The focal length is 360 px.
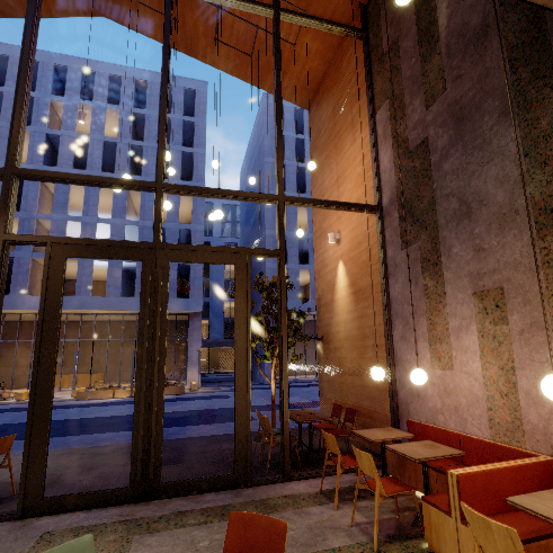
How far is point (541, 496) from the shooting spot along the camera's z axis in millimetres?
2559

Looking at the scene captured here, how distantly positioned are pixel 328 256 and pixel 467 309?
517 cm

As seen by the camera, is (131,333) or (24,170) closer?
(24,170)

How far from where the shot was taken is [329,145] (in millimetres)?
9728

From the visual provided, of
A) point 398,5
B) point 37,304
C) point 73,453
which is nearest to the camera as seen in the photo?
point 398,5

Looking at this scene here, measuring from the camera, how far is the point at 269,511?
4.39m

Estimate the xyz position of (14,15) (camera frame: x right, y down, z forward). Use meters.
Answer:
(-6.79, -6.81, 10.08)

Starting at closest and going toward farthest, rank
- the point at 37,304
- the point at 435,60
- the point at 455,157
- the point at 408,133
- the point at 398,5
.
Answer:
the point at 398,5 → the point at 455,157 → the point at 435,60 → the point at 408,133 → the point at 37,304

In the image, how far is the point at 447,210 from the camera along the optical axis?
502 centimetres

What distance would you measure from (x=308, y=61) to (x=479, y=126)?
6.98 metres

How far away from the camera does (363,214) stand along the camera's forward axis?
7.62 m

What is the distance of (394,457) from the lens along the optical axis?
206 inches

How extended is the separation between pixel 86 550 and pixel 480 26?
6596 mm

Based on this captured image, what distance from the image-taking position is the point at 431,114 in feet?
17.9

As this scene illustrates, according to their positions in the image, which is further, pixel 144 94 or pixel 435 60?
pixel 144 94

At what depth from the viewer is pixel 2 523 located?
14.9 ft

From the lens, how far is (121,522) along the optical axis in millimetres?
4368

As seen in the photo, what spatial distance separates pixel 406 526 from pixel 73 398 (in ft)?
84.1

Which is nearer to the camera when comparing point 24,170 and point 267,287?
point 24,170

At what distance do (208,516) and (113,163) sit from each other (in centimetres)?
3529

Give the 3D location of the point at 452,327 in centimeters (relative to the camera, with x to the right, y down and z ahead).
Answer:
(246, 71, 483)

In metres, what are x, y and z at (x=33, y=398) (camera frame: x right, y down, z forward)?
(-3.16, 1.60, 4.93)

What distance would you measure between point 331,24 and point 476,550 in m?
8.77
